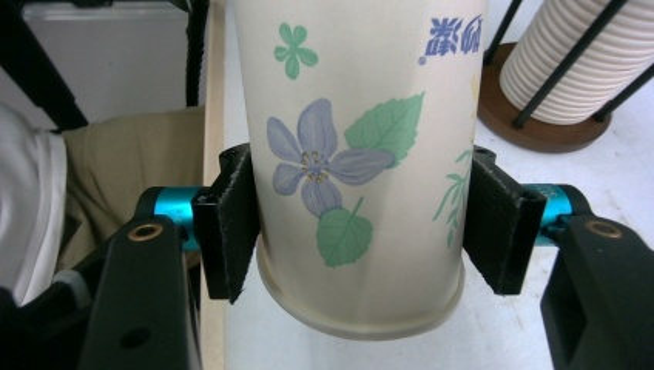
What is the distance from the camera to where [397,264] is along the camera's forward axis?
3.25 inches

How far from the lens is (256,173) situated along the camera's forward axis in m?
0.090

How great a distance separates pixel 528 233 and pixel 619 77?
7.77 inches

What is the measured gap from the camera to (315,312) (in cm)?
9.1

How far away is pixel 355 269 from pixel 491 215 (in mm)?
38

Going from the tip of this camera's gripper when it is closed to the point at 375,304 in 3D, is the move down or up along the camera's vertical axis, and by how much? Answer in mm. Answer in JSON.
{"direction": "down", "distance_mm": 24}

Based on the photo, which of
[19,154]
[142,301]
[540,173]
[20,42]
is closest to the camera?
[142,301]

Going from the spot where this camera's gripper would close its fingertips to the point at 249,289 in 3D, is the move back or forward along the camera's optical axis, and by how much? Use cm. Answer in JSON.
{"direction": "forward", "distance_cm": 8.2}

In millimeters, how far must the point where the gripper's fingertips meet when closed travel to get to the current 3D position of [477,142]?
172

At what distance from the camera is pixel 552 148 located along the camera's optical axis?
0.239m

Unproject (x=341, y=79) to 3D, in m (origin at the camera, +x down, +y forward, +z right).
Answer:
(-0.021, 0.068, 0.003)

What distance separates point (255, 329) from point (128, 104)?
3.466 feet

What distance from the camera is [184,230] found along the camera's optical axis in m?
0.082

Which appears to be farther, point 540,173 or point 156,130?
point 156,130

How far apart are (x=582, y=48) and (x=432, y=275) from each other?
0.175 m

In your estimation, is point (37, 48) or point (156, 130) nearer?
point (156, 130)

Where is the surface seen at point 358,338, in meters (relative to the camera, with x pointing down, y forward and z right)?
(0.041, 0.089, 0.009)

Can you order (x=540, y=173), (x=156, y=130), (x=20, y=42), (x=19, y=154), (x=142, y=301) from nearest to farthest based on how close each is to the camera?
(x=142, y=301), (x=540, y=173), (x=19, y=154), (x=156, y=130), (x=20, y=42)

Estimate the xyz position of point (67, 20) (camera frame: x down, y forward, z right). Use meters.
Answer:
(-0.578, 1.175, -0.915)

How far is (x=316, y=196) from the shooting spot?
0.259 feet

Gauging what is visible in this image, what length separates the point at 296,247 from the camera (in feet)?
0.286

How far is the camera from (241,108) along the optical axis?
0.255 m

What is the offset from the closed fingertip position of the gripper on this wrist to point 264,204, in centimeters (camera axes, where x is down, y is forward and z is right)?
(-0.1, -2.1, -2.6)

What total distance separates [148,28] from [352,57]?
1383mm

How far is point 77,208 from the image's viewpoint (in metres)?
0.293

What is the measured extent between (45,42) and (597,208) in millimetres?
1530

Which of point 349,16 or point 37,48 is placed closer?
point 349,16
